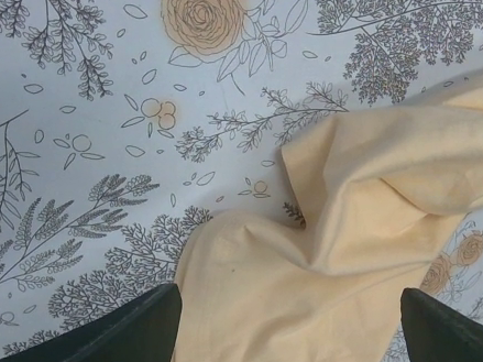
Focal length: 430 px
If you had to point to where the bare floral table covering at (x=123, y=108) isn't, would you point left or right of centre?
[1] left
[2] right
[2] right
To lose sight of the bare floral table covering at (x=123, y=108) as quickly as possible by panning, which way should the camera go, left or right?
[1] left
[2] right
[2] right
